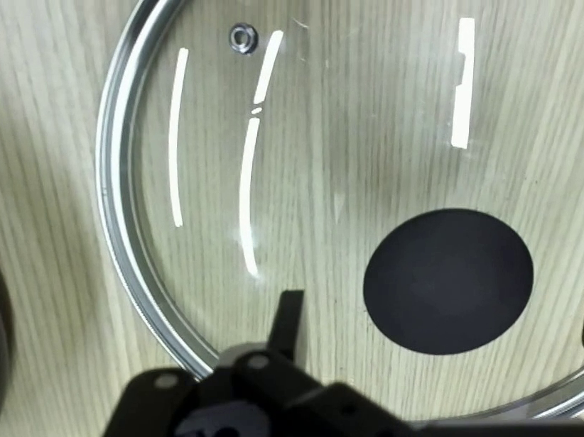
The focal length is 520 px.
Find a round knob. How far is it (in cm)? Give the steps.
Pixel: (448, 269)
Opposite edges: (363, 282), (533, 282)
Span in the image = 533 - 363 = 170 px
Physical span: about 5.8 cm
Depth = focal length * physical span / span in the image = 520 * 5.8 / 170 = 17.7 cm
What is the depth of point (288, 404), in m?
0.097
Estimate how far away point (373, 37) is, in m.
0.202
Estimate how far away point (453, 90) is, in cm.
21.1
